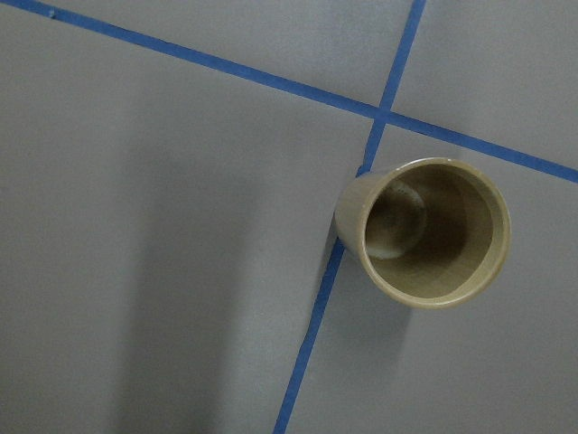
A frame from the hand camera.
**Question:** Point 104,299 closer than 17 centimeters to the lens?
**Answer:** no

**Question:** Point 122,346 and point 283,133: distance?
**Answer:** Estimated: 228 millimeters.

